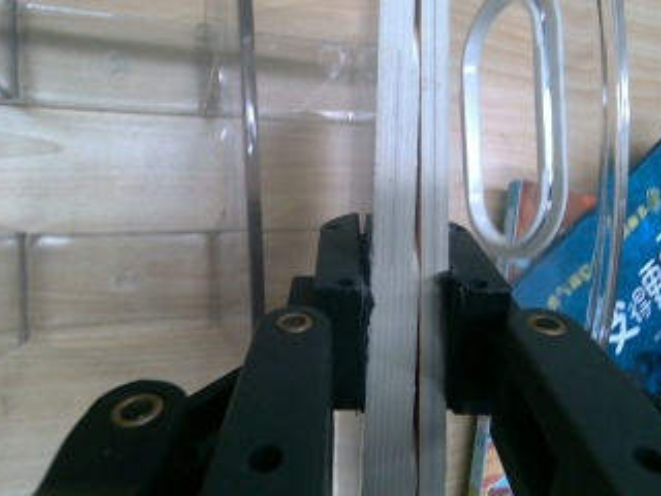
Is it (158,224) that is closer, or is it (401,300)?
(401,300)

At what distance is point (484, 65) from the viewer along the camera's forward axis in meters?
0.266

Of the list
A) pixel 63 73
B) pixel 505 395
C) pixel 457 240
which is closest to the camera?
pixel 505 395

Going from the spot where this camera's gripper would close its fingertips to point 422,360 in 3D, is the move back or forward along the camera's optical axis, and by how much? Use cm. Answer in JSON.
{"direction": "back", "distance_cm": 2.7}

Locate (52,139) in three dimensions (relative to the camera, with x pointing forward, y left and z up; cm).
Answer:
(19.8, 12.1, 4.7)

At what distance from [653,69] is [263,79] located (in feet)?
0.919

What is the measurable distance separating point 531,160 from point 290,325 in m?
0.250

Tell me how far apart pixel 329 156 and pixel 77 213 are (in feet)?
0.398

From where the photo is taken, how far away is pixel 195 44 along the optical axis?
0.215 metres

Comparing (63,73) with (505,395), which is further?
(63,73)

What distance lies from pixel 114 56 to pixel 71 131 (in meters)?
0.039

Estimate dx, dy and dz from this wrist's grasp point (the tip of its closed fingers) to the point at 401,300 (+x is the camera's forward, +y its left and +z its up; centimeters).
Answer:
(-2.6, 0.1, -0.4)

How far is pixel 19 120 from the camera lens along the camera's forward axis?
0.194 meters

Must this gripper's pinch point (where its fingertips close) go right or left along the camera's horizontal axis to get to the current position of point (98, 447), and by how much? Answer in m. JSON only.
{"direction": "left", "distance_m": 0.041}

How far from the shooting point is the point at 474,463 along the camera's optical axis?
0.807ft

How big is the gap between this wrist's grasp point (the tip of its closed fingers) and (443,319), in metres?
0.028

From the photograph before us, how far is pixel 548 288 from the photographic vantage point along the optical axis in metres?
0.246

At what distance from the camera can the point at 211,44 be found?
217 millimetres

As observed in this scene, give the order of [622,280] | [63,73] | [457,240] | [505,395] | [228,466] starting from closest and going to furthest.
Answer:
[228,466] < [505,395] < [457,240] < [63,73] < [622,280]

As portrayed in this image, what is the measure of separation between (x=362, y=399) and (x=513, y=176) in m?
0.228

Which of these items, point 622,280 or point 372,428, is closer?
point 372,428

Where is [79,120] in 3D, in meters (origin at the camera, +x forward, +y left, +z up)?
(0.201, 0.111, 0.056)

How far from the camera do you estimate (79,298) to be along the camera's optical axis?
0.659 feet

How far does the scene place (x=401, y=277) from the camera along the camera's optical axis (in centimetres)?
8.7

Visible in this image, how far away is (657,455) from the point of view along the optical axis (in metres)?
0.047

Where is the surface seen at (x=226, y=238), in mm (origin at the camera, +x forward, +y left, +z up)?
(220, 50, 5)
